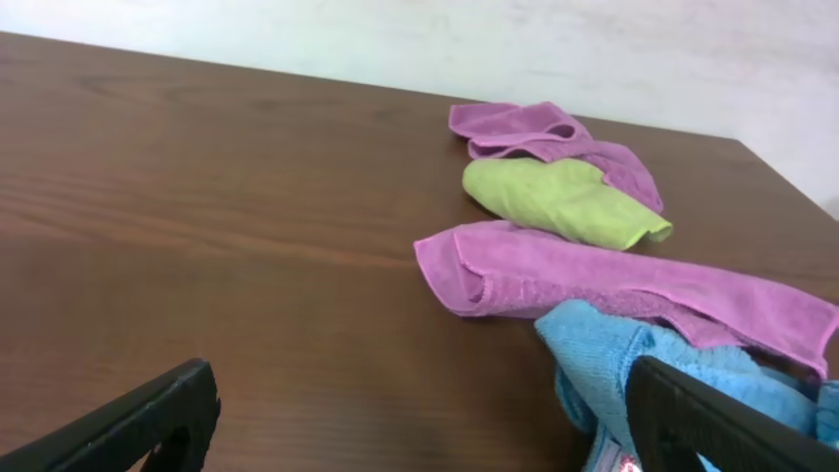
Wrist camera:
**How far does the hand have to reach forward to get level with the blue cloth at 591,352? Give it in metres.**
0.100 m ahead.

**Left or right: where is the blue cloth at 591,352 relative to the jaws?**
Right, no doubt.

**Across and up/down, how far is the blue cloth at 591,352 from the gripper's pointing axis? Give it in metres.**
Move 0.089 m to the right and 0.073 m down.

